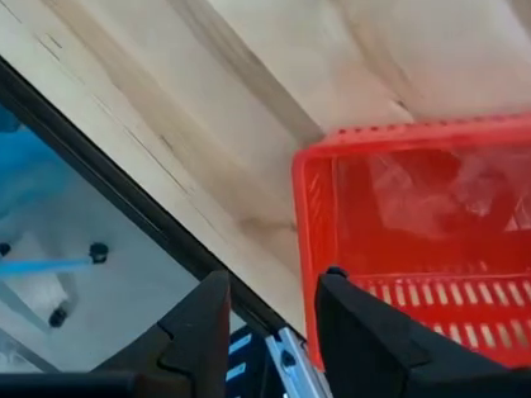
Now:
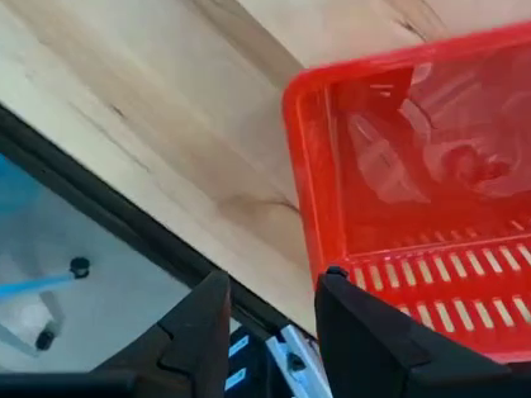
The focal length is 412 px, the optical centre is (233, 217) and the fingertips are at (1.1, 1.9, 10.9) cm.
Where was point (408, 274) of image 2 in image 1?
[390, 296]
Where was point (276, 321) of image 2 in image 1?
[275, 322]
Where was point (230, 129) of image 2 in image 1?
[255, 168]
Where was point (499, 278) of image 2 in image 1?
[470, 308]
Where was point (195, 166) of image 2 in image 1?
[224, 192]
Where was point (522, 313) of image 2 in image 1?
[486, 338]
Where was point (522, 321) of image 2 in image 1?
[485, 344]
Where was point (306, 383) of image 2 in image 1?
[295, 378]
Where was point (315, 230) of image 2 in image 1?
[308, 255]
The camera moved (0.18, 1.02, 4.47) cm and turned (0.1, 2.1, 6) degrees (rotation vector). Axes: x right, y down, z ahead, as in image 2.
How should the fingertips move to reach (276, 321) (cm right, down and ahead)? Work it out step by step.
Match in image 1: (275, 322)
Lens distortion: small
Without the rotation = (275, 322) rotated by (-0.1, -2.1, -6) degrees = (271, 318)
Disparity in x = 271 − 276 = -5 px, too small to triangulate
Estimated depth ≈ 22.6 cm
Right of the camera = (x − centre x) × depth / focal length = (276 − 233) × 22.6 / 412 = 2.4 cm
Down from the camera = (y − centre y) × depth / focal length = (321 − 217) × 22.6 / 412 = 5.7 cm
From the fingertips = (right, down, depth) − fingertips = (2.4, 5.7, 22.6) − (1.1, 1.9, 10.9) = (1.3, 3.8, 11.7) cm
If I closed now, would that point be between the fingertips? no
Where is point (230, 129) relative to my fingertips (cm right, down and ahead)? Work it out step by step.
Match in image 1: (255, 168)
Lens distortion: small
Without the rotation = (255, 168) rotated by (-0.1, -2.1, -6) degrees = (235, 168)
Disparity in y = 168 − 129 = 39 px
Pixels from centre = 168 − 217 = -49 px
Depth = (focal length × move down − pixels from centre × move ahead) / disparity = (412 × 1.02 − (-49) × 4.47) / 39 = (420.24 − (-219.03)) / 39 = 639.27 / 39 = 16.4 cm
Right of the camera = (x − centre x) × depth / focal length = (230 − 233) × 16.4 / 412 = -0.1 cm
Down from the camera = (y − centre y) × depth / focal length = (129 − 217) × 16.4 / 412 = -3.5 cm
From the fingertips = (right, down, depth) − fingertips = (-0.1, -3.5, 16.4) − (1.1, 1.9, 10.9) = (-1.2, -5.4, 5.5) cm
If I closed now, would that point be between the fingertips? no
